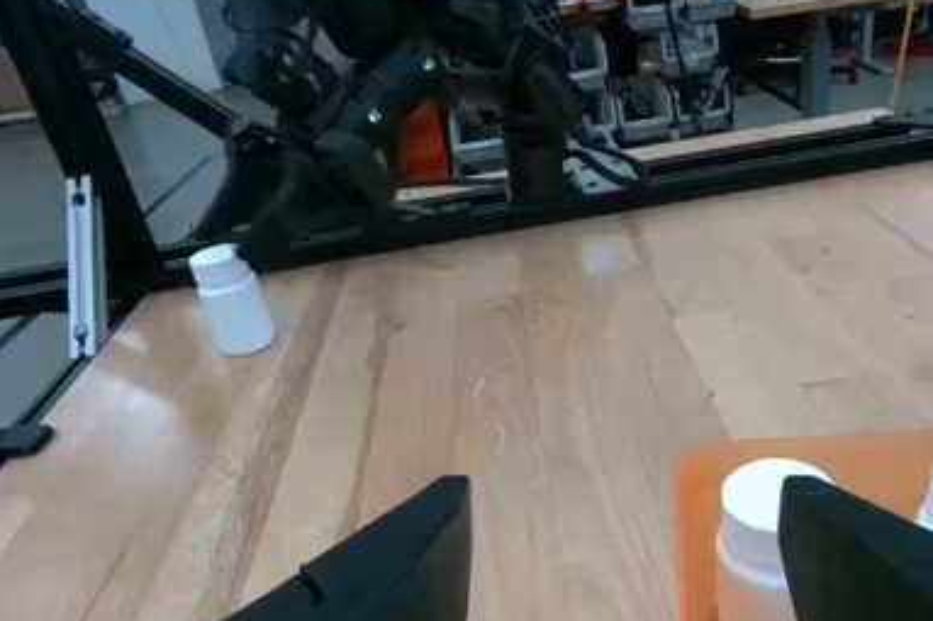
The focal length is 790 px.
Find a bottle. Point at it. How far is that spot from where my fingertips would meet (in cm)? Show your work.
Where the fingertips would meet: pixel (622, 506), depth ~ 10.9 cm
Bottle: pixel (232, 298), depth ~ 53.2 cm
Ahead = object depth - fingertip depth = 53.2 - 10.9 = 42.3 cm
Right of the fingertips ~ -22.4 cm
Down from the fingertips ~ -6.9 cm
Distance = sqrt(ahead**2 + right**2 + down**2) = sqrt(42.3**2 + (-22.4)**2 + (-6.9)**2) = 48.4 cm
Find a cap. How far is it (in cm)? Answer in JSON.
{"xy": [751, 488], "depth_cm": 25.0}
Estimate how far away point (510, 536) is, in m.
0.35
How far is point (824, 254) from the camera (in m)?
0.55
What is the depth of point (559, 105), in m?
0.64
